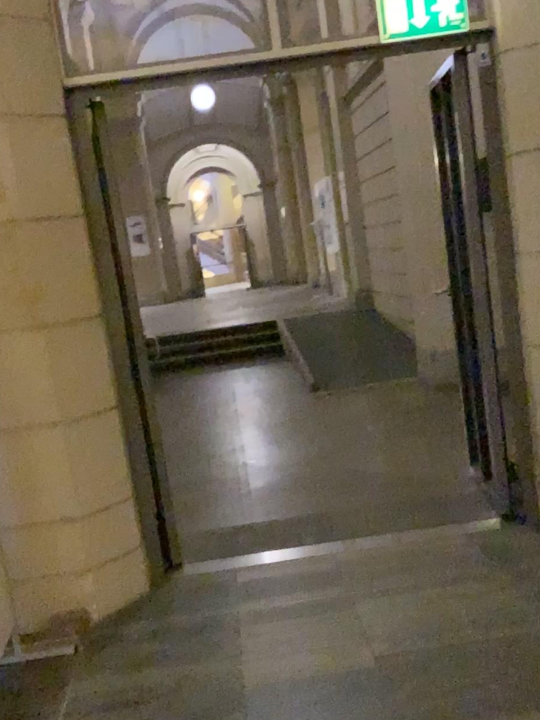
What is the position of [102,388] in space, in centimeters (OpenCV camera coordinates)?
(-70, 12, 390)

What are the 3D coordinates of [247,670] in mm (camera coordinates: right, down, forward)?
(-75, 1053, 3166)

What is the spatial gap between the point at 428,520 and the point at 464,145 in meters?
1.76

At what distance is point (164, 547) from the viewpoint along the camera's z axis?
4.36 m

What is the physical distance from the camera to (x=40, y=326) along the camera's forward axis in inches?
147

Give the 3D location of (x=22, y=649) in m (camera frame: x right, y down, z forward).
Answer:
(-0.96, 1.12, 3.61)

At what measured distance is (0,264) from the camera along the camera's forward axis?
12.0 ft

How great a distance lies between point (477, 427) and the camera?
4.74m

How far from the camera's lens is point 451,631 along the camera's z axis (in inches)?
128

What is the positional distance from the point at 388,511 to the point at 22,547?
6.00 ft

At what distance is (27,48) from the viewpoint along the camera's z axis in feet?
12.0

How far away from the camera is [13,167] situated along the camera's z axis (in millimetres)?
3650

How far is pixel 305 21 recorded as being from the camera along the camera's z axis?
4063mm

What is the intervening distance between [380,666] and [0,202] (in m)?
2.21

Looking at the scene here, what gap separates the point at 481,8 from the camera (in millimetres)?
3991
